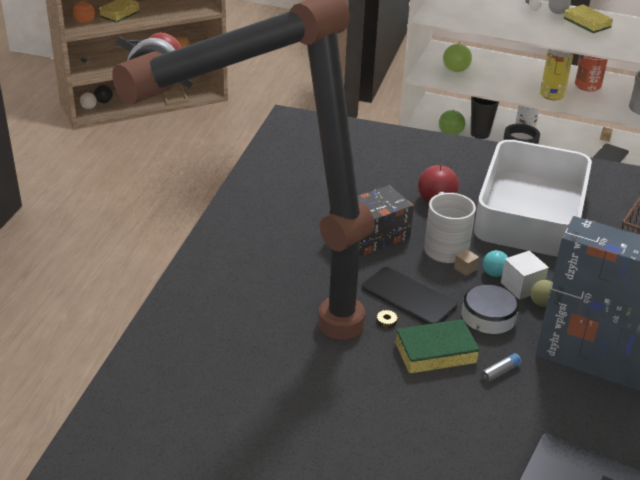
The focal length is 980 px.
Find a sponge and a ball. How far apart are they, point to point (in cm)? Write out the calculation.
Sponge: at (436, 346), depth ≈ 143.7 cm
Ball: at (494, 263), depth ≈ 159.2 cm
Offset in the image plane ≈ 16.2 cm
Depth offset = 159.2 - 143.7 = 15.5 cm
Straight-line distance = sqrt(offset in the image plane^2 + depth offset^2) = sqrt(16.2^2 + 15.5^2) = 22.4 cm
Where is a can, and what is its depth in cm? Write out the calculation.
Position in the image: (490, 309)
Opposite edges: (462, 305), (517, 314)
Size in the image = sqrt((517 - 462)^2 + (314 - 305)^2) = 56 px
True size ≈ 8.4 cm
Depth = focal length * true size / size in the image = 980 * 8.4 / 56 = 147.0 cm
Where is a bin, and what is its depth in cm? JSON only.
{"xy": [531, 193], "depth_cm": 181.6}
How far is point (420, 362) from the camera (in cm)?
142.0
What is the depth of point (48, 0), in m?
3.235
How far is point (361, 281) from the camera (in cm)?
159.7
